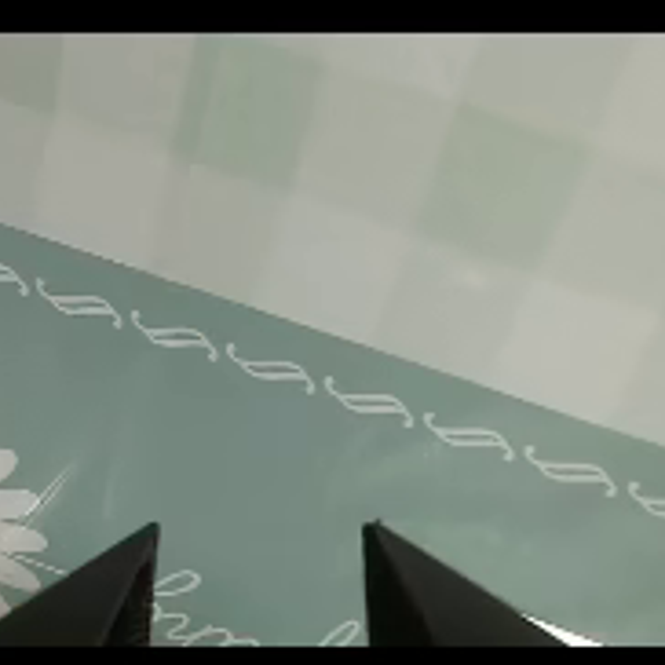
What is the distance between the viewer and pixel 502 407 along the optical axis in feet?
0.968

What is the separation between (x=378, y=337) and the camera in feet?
0.952

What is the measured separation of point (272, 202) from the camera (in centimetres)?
27.5

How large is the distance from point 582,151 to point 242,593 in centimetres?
21.2

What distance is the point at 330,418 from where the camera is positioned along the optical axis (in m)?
0.305

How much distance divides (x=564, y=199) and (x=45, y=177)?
0.167 metres

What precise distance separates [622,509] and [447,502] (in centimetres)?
6.0

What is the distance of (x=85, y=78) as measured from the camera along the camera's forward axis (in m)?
0.264

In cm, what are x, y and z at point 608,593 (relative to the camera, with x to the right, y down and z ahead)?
(10.3, 9.8, 32.0)

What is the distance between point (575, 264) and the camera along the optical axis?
10.72 inches

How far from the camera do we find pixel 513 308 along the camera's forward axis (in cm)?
28.0

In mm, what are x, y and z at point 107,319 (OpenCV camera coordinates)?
(-81, -5, 298)

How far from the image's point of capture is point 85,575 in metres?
0.153

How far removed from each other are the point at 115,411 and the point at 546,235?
16.6cm

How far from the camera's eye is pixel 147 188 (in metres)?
0.277

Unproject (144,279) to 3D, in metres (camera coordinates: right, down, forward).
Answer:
(-0.066, -0.019, 0.290)

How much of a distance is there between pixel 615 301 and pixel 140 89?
164mm

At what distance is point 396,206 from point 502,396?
0.076 meters
